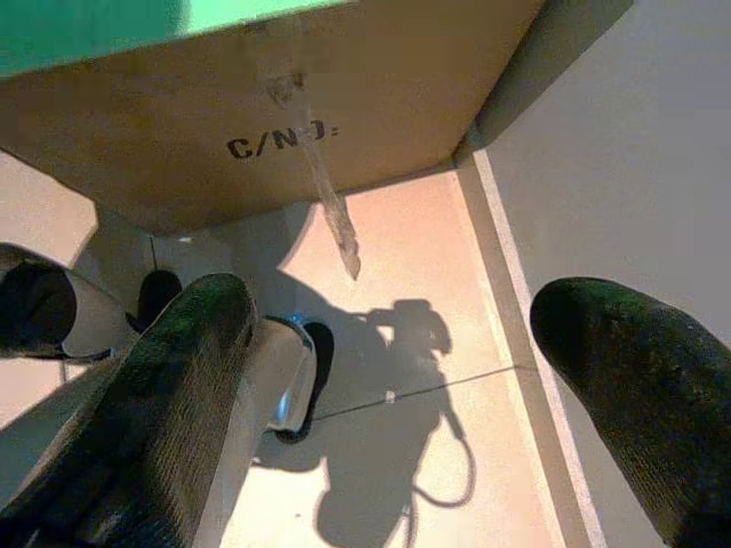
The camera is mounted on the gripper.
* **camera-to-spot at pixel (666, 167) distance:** 14.1 inches
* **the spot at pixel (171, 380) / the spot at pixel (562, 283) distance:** 2.9 inches
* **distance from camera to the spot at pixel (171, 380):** 2.6 inches
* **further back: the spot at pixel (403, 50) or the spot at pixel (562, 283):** the spot at pixel (403, 50)
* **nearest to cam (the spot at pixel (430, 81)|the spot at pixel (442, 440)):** the spot at pixel (430, 81)
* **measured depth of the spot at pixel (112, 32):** 10.1 inches
